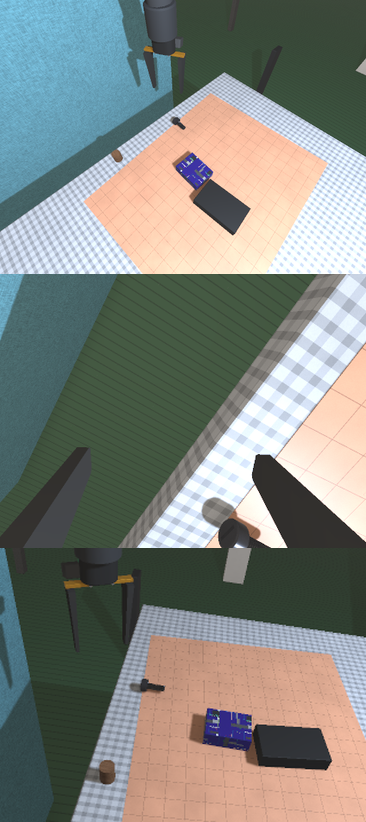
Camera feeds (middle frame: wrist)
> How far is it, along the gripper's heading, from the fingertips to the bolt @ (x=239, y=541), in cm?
2.3cm more.
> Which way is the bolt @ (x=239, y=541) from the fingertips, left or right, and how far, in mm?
Should be 51mm right.
